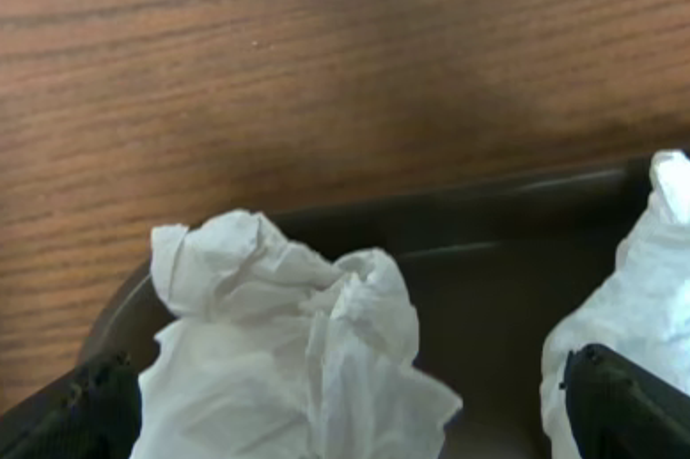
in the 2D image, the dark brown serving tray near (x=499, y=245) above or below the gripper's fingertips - Above
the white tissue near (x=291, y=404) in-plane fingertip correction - 1.1 centimeters to the left, then 2.4 centimeters down
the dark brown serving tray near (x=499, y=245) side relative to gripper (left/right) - Right
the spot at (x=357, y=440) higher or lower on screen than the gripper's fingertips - Lower
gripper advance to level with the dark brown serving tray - 6.0 centimeters
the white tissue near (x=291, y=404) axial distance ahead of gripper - 1.6 centimeters
